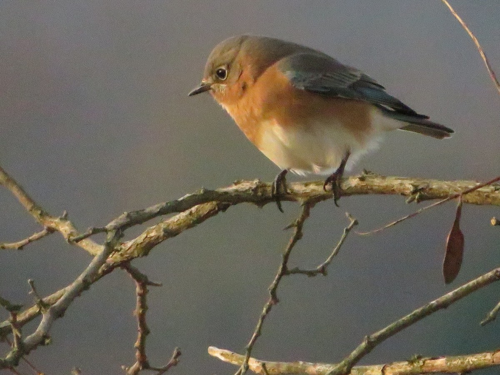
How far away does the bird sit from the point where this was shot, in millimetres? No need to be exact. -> 549
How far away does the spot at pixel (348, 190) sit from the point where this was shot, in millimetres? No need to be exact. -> 475
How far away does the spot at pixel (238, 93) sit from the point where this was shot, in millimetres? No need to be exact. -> 576
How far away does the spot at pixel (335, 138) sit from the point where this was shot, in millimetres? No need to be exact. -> 554
